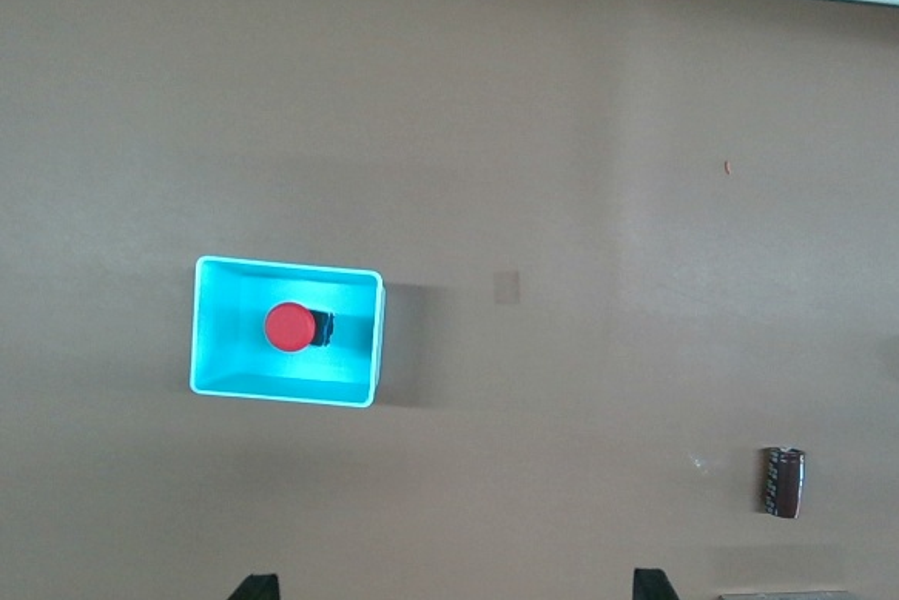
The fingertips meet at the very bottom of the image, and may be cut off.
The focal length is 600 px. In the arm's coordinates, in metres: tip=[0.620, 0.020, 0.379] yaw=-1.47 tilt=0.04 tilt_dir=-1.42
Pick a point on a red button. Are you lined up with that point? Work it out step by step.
Red button: pixel (289, 326)
Going straight down, the gripper lands at: (472, 391)
Gap right in the image ≈ -0.139 m
Gap up in the image ≈ 0.065 m
Image right, in the arm's axes = (cos(yaw), sin(yaw)) = (cos(-1.47), sin(-1.47)) = (0.101, -0.995)
Image up, in the arm's axes = (-sin(yaw), cos(yaw)) = (0.995, 0.101)
Move = gap right · image right + gap up · image up = -0.139 · (0.101, -0.995) + 0.065 · (0.995, 0.101) = (0.051, 0.145) m
Goal = tip + move = (0.620, 0.020) + (0.051, 0.145) = (0.671, 0.165) m
Length of the move = √(0.051² + 0.145²) = 0.154 m
Lined up (within 0.02 m)? 0.154 ≥ 0.02, so no
